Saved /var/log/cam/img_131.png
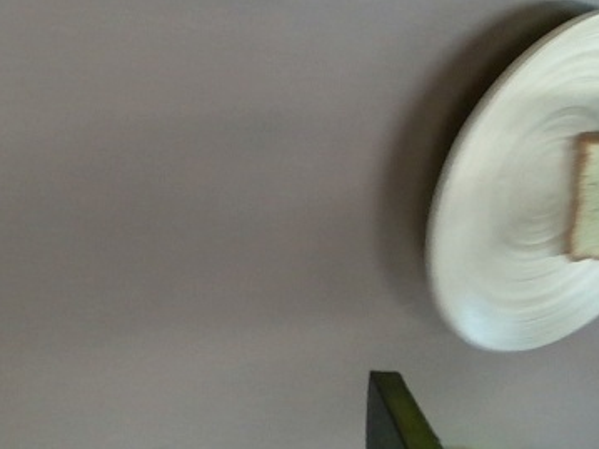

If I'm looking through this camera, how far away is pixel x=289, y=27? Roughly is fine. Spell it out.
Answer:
thirty-nine centimetres
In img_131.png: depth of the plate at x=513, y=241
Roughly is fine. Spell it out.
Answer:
fifty-eight centimetres
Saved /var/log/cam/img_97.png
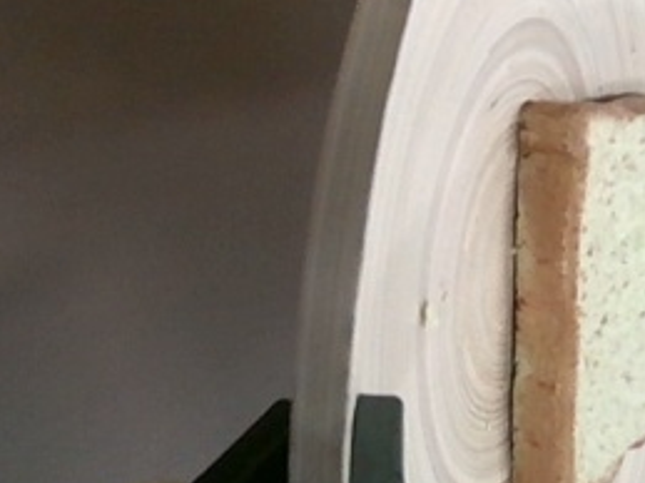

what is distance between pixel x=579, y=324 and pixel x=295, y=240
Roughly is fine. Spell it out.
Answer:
twelve centimetres
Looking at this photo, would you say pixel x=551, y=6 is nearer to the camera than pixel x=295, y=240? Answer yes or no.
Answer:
yes
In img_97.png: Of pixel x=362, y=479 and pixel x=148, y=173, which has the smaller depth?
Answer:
pixel x=362, y=479
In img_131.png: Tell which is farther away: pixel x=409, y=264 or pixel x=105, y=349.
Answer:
pixel x=409, y=264
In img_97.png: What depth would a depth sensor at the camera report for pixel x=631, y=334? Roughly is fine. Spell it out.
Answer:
twenty-seven centimetres
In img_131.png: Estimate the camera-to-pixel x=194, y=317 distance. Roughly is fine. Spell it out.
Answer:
forty-six centimetres
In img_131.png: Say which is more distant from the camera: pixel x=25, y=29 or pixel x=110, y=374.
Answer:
pixel x=110, y=374
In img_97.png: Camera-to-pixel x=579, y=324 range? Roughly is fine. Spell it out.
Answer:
twenty-five centimetres
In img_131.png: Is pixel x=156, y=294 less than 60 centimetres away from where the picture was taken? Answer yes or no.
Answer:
yes
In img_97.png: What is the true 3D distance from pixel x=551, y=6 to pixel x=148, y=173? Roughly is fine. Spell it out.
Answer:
thirteen centimetres
